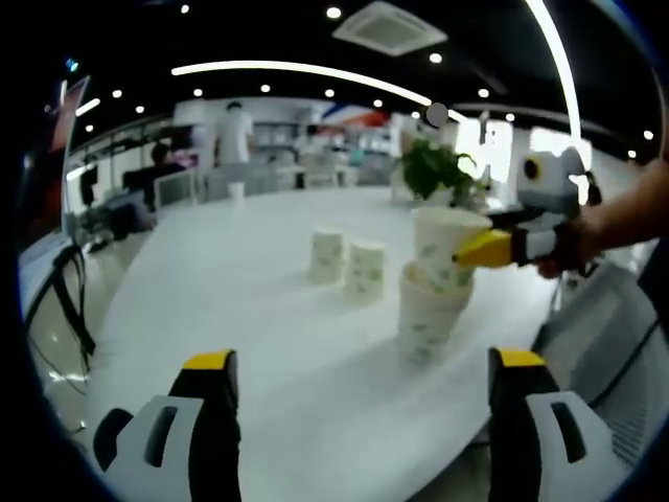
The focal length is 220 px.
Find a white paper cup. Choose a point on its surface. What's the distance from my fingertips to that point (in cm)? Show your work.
Where the fingertips would meet: pixel (351, 343), depth ≈ 12.4 cm
White paper cup: pixel (326, 267), depth ≈ 35.5 cm
Forward = object depth - fingertip depth = 35.5 - 12.4 = 23.1 cm
Right of the fingertips ≈ -4.4 cm
Down from the fingertips ≈ -3.4 cm
Distance = √(forward² + right² + down²) = √(23.1² + (-4.4)² + (-3.4)²) = 23.8 cm
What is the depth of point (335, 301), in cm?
31.9
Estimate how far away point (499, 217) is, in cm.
21.3
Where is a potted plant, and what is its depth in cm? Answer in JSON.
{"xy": [431, 167], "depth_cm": 76.9}
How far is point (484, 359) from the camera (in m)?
0.219
